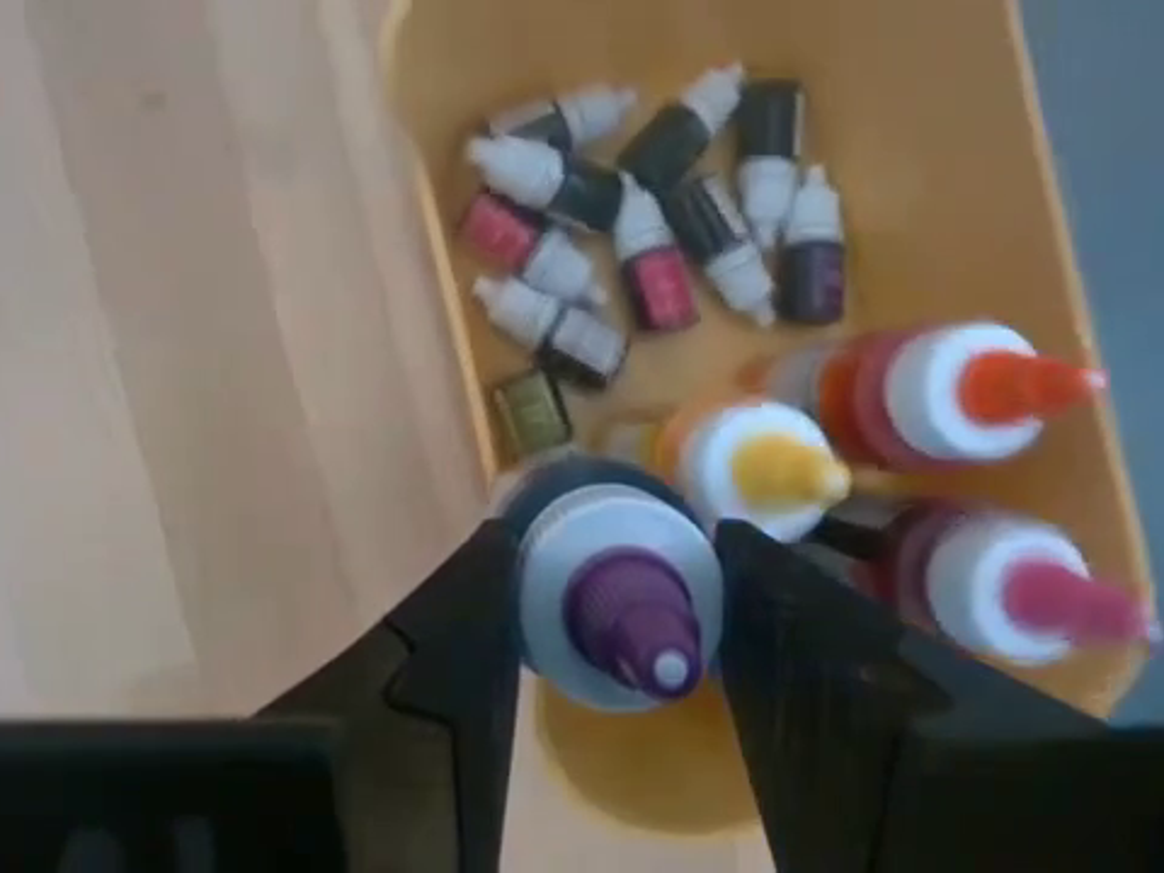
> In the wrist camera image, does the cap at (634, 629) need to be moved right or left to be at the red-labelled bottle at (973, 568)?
right
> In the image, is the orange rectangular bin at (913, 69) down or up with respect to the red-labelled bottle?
up
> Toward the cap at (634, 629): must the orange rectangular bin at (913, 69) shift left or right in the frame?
left
